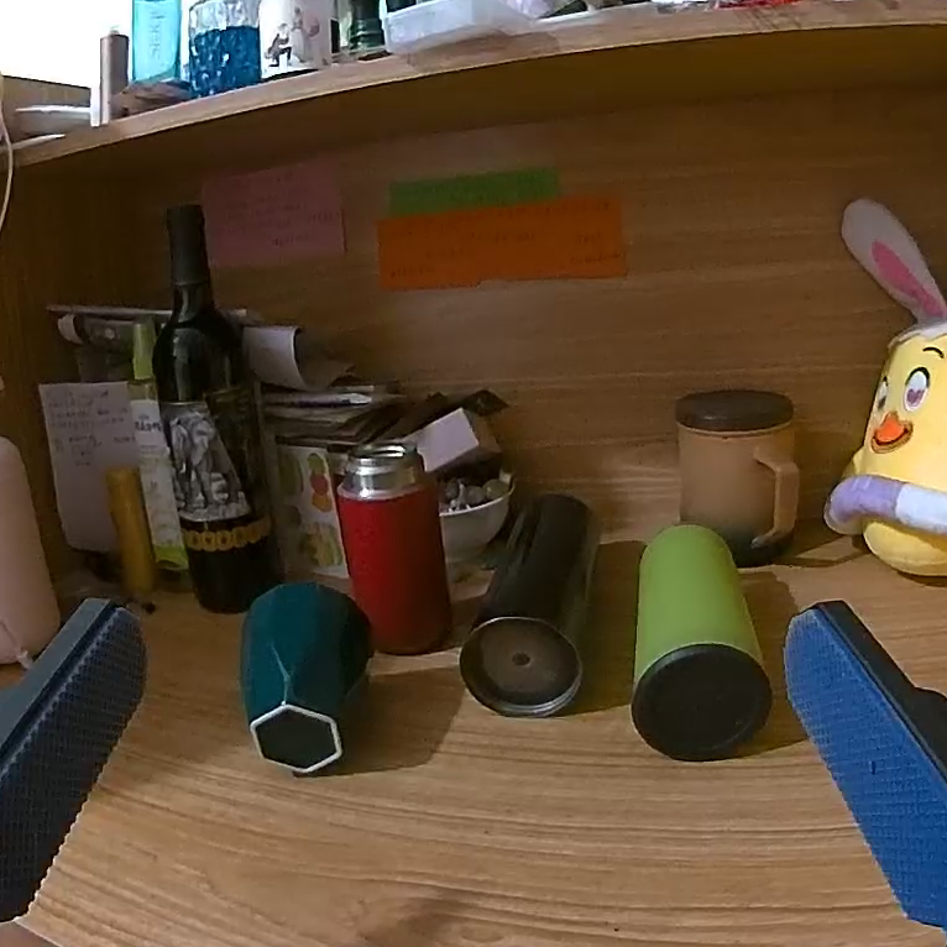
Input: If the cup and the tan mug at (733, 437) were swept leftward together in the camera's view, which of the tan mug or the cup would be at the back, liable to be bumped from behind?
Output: The tan mug.
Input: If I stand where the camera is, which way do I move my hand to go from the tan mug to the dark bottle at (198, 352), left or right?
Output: Left.
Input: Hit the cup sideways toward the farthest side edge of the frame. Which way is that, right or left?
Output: Right.
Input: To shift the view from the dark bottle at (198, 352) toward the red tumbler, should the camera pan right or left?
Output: Right.
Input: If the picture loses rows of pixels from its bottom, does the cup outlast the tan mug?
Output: No.
